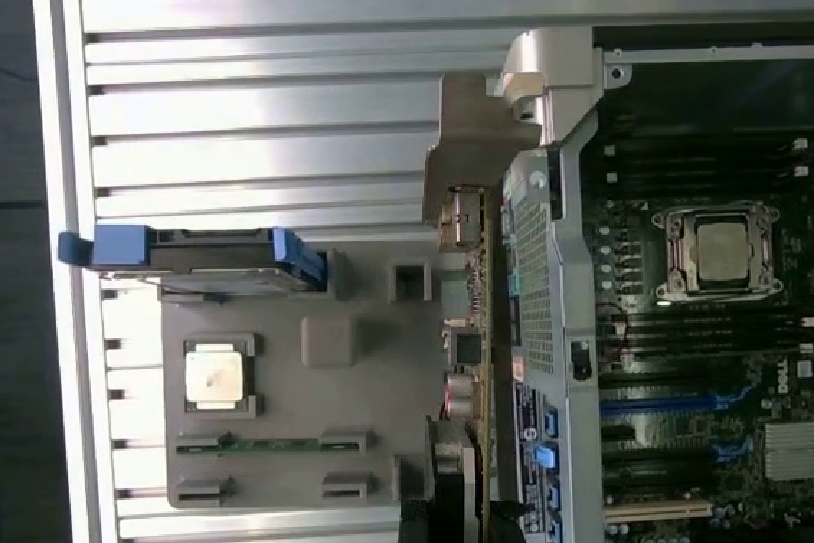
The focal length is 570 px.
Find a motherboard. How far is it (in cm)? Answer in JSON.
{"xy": [742, 251], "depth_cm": 43.5}
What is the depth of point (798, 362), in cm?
44.5
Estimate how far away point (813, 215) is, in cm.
44.2
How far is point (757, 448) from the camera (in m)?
0.446
